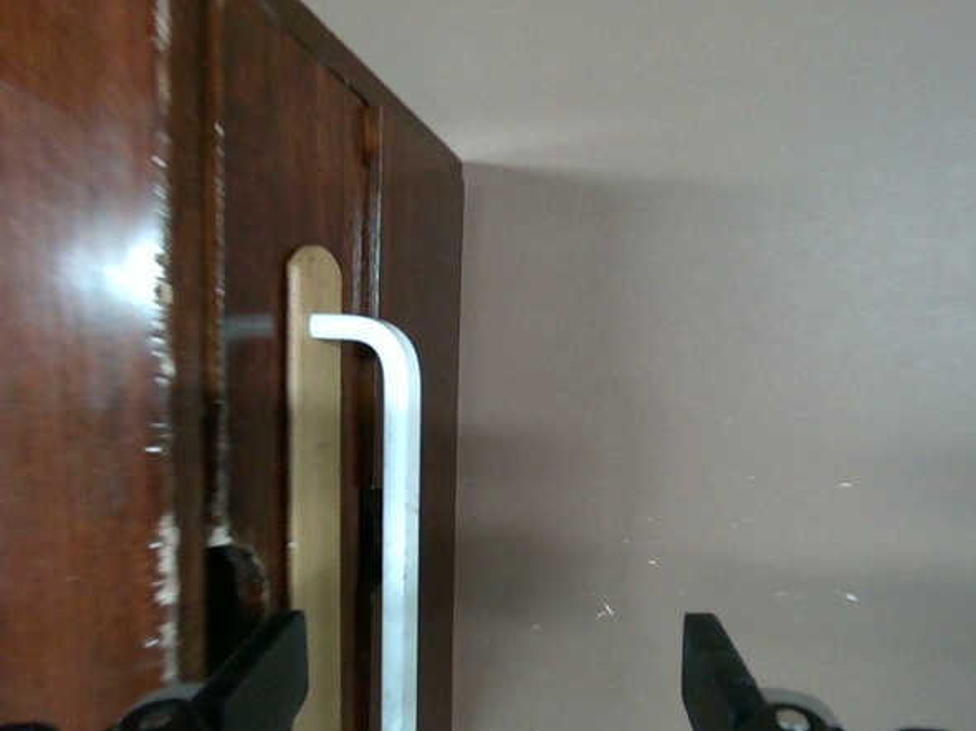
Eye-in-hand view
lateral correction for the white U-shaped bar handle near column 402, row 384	Left.
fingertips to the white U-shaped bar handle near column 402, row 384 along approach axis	0.030 m.
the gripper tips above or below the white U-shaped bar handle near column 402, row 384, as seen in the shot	Below.
